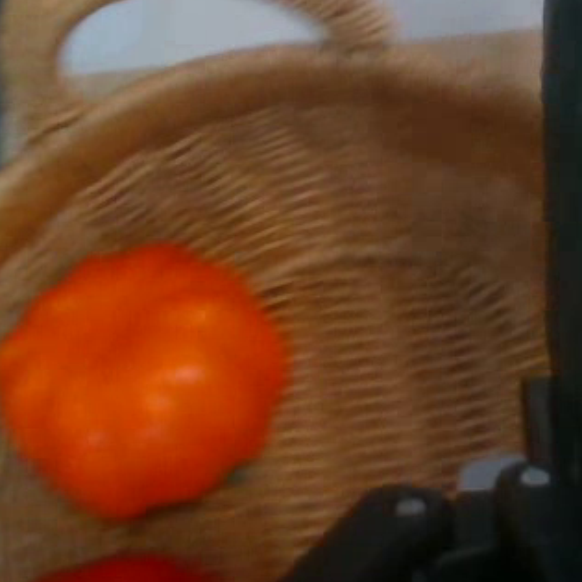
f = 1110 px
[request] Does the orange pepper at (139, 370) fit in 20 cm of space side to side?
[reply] Yes.
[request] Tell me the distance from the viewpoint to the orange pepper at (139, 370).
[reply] Somewhere near 0.293 m.
